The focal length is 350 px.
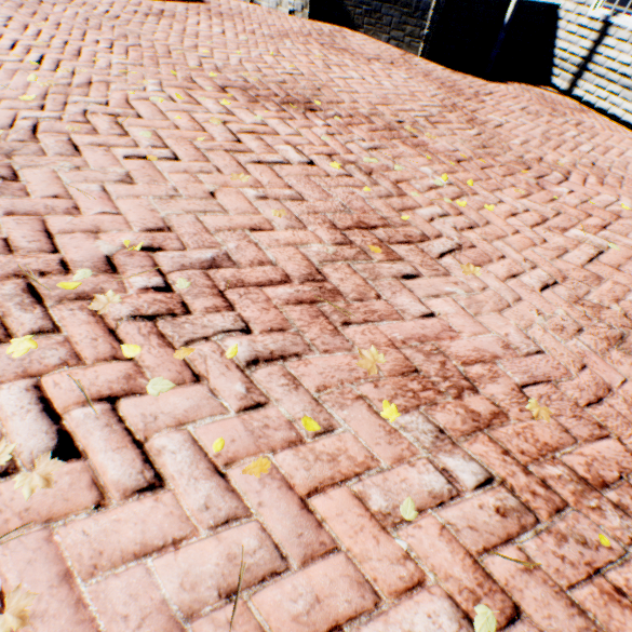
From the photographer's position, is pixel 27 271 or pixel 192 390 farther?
pixel 27 271

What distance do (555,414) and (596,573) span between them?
2.09ft

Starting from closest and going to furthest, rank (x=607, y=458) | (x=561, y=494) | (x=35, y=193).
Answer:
(x=561, y=494) < (x=607, y=458) < (x=35, y=193)

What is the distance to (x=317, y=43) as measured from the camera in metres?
4.94

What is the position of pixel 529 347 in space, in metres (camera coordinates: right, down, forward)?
(1.22, 0.17, 1.94)

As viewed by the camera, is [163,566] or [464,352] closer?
[163,566]

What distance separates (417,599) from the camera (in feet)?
3.81

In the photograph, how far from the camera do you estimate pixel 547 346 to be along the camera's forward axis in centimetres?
197

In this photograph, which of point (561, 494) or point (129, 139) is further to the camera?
point (129, 139)

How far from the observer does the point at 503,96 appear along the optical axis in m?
5.11

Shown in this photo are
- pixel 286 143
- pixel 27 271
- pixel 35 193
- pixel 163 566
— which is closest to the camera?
pixel 163 566

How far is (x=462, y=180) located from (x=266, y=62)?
9.37 feet

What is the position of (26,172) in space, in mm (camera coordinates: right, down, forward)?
(-1803, -900, 2171)

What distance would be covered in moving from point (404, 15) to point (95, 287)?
646 cm

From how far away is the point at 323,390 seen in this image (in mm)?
1577

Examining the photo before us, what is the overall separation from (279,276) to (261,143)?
154 cm

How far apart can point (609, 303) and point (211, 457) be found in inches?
106

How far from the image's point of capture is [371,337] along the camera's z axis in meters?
1.81

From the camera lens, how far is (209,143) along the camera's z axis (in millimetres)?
2738

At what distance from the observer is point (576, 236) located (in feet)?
9.27

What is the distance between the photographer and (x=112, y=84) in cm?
314

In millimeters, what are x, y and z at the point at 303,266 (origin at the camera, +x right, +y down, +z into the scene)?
(-75, -299, 2051)

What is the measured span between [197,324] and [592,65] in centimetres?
739
